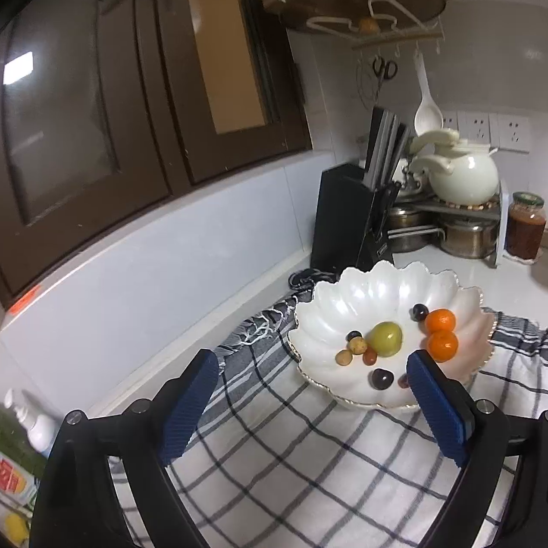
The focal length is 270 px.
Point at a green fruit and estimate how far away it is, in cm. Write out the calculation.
Position in the image: (383, 338)
Edges: (375, 350), (399, 326)
Span in the image = √((399 - 375)² + (350 - 326)²) = 34 px
Actual span ≈ 4.7 cm
Depth = focal length × actual span / span in the image = 270 × 4.7 / 34 = 37.3 cm
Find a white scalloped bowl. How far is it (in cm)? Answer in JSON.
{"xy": [364, 299], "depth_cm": 44.1}
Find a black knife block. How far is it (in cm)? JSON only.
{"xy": [348, 216], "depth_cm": 45.1}
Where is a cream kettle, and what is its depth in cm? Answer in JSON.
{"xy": [462, 171], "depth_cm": 41.3}
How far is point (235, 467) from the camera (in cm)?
25.3
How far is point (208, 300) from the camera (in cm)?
43.5
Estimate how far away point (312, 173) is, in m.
0.569
